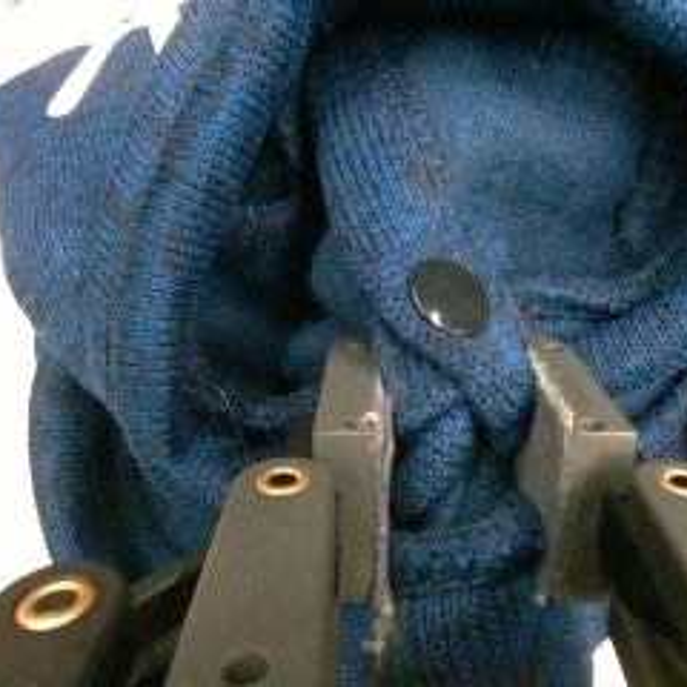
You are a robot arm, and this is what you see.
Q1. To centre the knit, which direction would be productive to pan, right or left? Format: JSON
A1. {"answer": "right"}

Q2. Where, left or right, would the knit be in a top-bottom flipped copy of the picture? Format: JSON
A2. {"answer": "right"}

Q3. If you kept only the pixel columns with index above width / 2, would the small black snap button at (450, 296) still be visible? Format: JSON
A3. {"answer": "yes"}

